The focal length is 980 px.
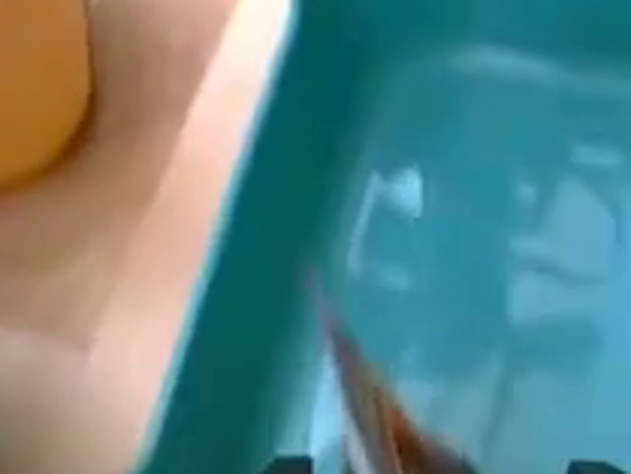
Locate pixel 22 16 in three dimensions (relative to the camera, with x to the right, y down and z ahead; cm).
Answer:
(-7.6, -5.7, 26.2)

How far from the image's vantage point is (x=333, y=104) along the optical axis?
0.920 ft

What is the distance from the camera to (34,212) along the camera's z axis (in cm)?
31.1

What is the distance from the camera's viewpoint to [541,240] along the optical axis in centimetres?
27.5

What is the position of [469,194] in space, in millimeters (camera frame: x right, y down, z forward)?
(44, -12, 285)

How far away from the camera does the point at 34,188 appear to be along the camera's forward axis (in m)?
0.315

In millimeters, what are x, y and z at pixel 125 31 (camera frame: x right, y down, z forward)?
(-64, -68, 336)

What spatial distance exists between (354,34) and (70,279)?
111 millimetres

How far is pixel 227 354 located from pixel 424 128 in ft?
0.325

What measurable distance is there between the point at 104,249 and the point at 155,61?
0.068m

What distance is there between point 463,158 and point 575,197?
3.4 centimetres

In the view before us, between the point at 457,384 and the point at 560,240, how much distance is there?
51 millimetres

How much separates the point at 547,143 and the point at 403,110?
44mm

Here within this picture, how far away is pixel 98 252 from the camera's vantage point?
30.1cm

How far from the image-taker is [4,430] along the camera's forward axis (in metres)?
0.281

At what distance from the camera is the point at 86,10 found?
0.317 meters

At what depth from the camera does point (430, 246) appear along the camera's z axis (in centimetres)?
28.0

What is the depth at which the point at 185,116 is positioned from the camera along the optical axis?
31.7cm
